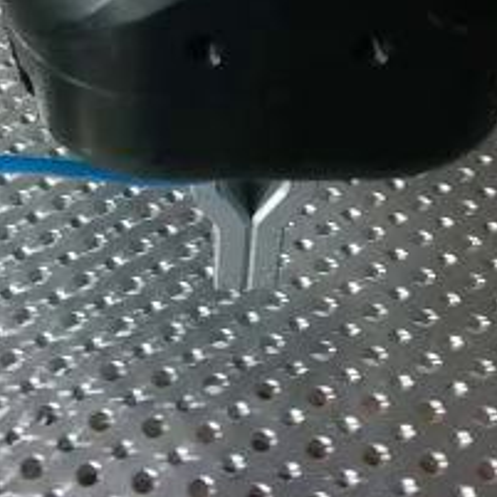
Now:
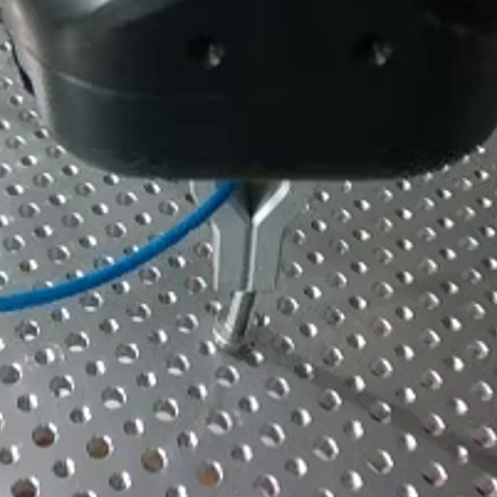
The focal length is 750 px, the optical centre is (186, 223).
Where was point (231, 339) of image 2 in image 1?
out of view
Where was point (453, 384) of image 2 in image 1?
out of view
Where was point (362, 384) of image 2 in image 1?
out of view
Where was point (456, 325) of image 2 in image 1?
out of view
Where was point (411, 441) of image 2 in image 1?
out of view
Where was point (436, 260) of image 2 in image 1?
out of view
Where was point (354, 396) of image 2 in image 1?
out of view
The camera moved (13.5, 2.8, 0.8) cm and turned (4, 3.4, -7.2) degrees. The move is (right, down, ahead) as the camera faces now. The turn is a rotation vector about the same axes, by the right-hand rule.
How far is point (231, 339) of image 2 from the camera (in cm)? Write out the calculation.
Match in image 1: out of view, so can't triangulate
Estimated depth ≈ 30.4 cm
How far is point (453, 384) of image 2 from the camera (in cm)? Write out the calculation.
Match in image 1: out of view, so can't triangulate
Estimated depth ≈ 30.5 cm
